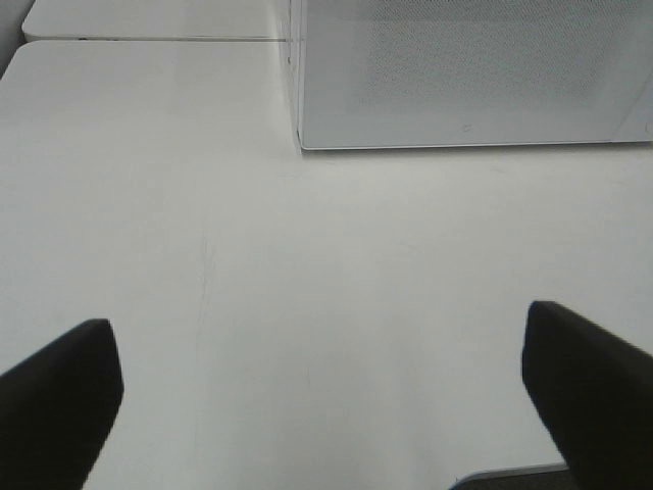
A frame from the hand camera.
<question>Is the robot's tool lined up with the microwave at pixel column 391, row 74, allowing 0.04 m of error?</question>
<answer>no</answer>
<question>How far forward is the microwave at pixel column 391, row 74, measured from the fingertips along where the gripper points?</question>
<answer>Looks like 0.39 m.</answer>
